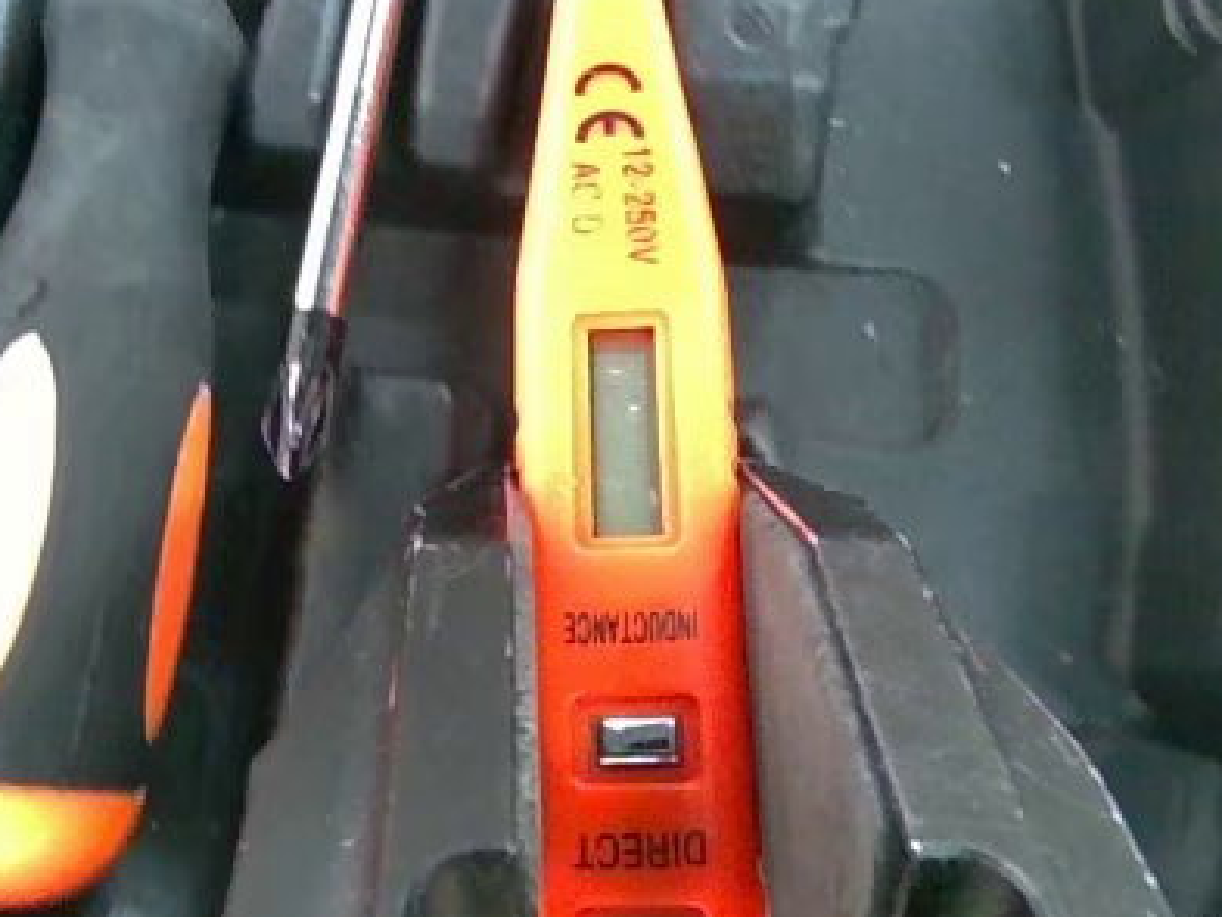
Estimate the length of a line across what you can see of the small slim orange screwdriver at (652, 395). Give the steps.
Physical size ~ 1.6 cm
Edges: (518, 401), (732, 393)
Size in pixels = sqrt((732 - 518)**2 + (401 - 393)**2) = 214 px
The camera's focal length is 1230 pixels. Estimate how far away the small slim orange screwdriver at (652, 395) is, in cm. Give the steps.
Depth = focal length * physical size / size in pixels = 1230 * 1.6 / 214 = 9.2 cm
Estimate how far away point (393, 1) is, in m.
0.12
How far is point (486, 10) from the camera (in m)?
0.12
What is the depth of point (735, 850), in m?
0.08
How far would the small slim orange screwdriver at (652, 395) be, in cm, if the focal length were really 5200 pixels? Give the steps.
Depth = focal length * physical size / size in pixels = 5200 * 1.6 / 214 = 38.9 cm
